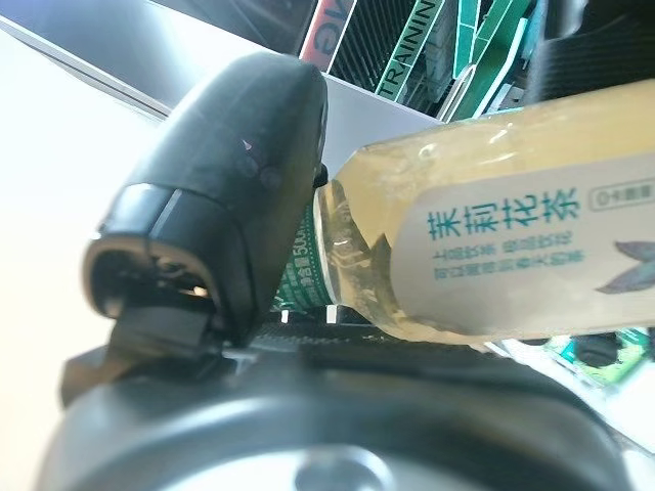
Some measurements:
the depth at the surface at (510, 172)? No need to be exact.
7 centimeters
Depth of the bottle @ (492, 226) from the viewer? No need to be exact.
7 centimeters
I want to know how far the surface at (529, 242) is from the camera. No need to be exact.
7 centimeters
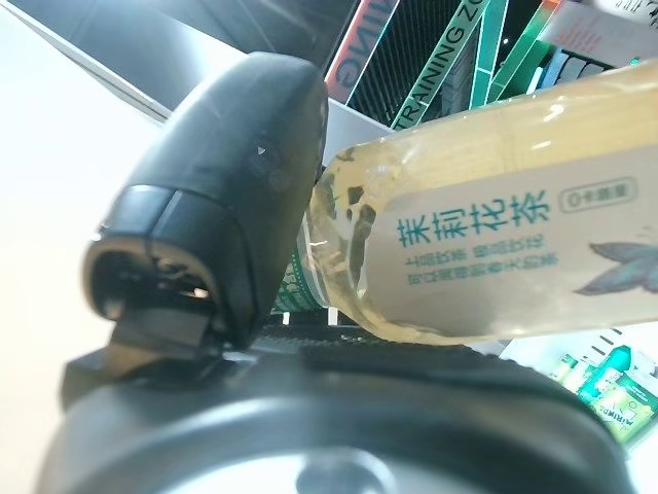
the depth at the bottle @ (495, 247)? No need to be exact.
7 centimeters
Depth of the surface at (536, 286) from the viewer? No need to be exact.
7 centimeters
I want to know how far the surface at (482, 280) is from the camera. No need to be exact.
8 centimeters
